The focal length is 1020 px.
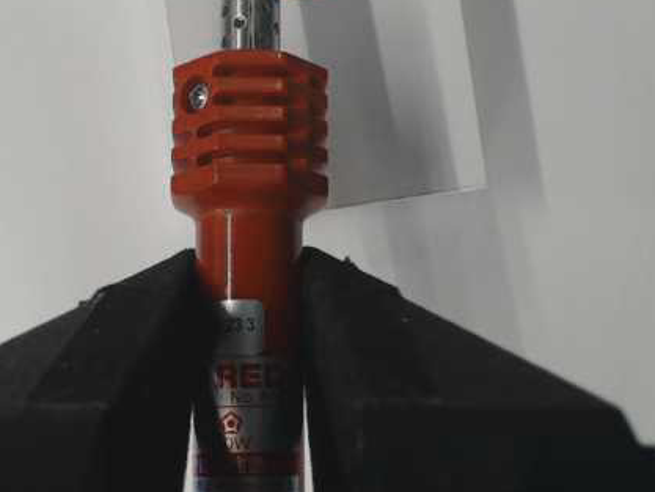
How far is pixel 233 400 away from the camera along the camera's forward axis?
0.144 m

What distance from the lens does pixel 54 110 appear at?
0.208 m

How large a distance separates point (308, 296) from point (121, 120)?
88mm

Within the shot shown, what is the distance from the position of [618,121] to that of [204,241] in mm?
100

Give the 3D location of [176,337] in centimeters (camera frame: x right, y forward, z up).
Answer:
(-1.8, 12.4, -1.1)

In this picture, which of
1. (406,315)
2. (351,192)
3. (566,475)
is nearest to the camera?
(566,475)

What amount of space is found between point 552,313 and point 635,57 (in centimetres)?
5.4

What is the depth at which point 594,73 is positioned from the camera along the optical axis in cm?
21.1

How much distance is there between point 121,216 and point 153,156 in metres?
0.014

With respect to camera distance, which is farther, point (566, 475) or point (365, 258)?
point (365, 258)

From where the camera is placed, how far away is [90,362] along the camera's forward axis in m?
0.095

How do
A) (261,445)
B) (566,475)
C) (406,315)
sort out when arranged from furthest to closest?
(261,445) > (406,315) > (566,475)

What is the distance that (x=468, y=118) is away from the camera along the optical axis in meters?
0.191

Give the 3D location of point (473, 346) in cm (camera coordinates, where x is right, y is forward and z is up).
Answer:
(1.4, 10.1, -1.0)

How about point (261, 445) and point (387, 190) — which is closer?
point (261, 445)

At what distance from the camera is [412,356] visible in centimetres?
9.8

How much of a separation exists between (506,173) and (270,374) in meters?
0.085

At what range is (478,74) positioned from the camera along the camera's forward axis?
8.27 inches

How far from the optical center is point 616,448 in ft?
0.251

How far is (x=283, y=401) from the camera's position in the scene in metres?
0.146

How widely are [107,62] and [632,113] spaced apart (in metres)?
0.107

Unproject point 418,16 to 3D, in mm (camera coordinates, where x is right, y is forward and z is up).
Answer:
(17, 189, 42)
